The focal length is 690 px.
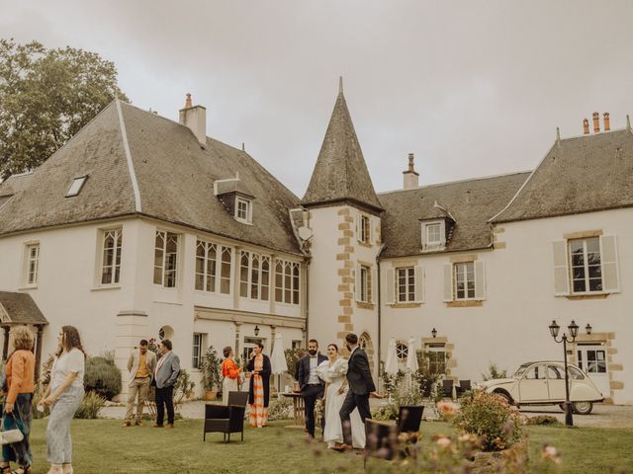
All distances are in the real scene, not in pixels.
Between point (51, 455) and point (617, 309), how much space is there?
1964cm

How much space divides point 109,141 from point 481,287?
46.7 ft

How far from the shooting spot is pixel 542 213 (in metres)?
24.4

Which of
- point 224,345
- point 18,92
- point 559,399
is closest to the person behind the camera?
point 559,399

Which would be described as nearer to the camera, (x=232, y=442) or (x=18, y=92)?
(x=232, y=442)

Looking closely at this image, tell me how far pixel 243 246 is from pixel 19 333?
16.4 metres

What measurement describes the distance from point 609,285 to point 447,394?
6.55 m

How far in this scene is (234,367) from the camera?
49.3 feet

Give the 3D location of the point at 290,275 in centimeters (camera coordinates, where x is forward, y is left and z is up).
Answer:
(2681, 101, -147)

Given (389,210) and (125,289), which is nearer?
(125,289)

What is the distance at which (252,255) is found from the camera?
24844 millimetres

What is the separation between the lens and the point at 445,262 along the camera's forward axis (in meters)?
26.8

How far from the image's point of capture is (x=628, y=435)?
1247 centimetres

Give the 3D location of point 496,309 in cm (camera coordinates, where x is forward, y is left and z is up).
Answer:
(2519, -652, -264)

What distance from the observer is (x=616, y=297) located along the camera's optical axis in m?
22.6

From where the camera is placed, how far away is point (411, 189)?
3103 cm

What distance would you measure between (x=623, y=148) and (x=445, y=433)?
16.4 m

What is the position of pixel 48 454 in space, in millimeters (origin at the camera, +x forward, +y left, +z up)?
(7543, 2911, -2373)

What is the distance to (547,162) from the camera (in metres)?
26.2

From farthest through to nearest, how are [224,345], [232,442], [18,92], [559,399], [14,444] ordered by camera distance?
[18,92] > [224,345] > [559,399] > [232,442] > [14,444]

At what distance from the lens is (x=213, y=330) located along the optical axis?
2250 centimetres

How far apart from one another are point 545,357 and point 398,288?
6.49m

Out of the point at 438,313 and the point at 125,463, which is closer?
the point at 125,463
